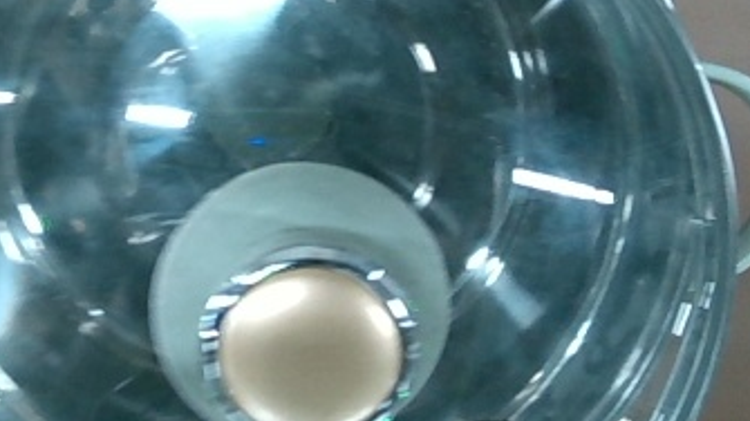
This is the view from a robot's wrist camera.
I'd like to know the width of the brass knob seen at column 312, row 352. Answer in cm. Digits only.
3.7
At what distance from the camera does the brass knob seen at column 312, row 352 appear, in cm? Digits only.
17.6
